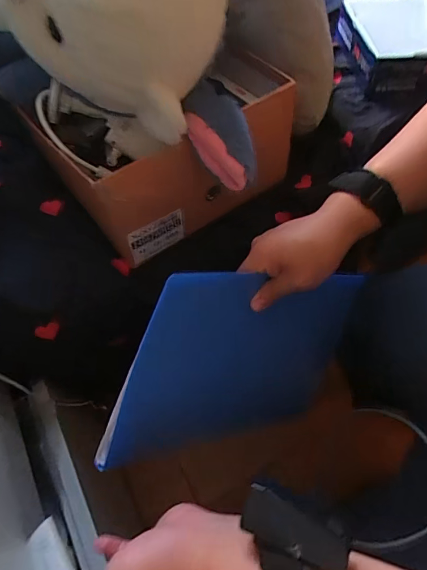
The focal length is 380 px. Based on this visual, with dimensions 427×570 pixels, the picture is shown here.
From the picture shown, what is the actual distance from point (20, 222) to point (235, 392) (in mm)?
384

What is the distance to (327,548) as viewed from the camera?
0.24 metres

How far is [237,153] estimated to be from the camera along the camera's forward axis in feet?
1.39

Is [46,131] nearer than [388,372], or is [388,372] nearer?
[46,131]

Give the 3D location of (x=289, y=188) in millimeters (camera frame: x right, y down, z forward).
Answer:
(115, -146, 583)

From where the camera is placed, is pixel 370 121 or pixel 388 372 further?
pixel 370 121

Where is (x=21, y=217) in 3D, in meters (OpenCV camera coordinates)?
(-0.281, -0.099, 0.563)

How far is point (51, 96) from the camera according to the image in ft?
1.48

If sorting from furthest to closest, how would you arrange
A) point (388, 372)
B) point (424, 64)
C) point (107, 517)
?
point (107, 517) → point (424, 64) → point (388, 372)

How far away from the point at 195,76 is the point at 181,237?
20.5 cm

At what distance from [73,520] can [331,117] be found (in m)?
0.70

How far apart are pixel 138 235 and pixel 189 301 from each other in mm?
187

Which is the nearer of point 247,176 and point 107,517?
point 247,176

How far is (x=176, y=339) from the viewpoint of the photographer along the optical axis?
1.204ft

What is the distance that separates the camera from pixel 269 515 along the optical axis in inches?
9.92

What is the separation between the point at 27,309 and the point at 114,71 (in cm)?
32.5

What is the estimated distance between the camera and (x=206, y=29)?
0.39m

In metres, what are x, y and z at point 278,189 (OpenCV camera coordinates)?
(0.099, -0.145, 0.585)

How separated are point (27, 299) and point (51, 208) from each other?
5.36 inches

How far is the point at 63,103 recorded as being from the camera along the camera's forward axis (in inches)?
18.24

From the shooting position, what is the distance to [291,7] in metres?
0.49

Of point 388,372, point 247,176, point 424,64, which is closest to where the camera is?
point 247,176

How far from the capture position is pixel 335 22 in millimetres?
755
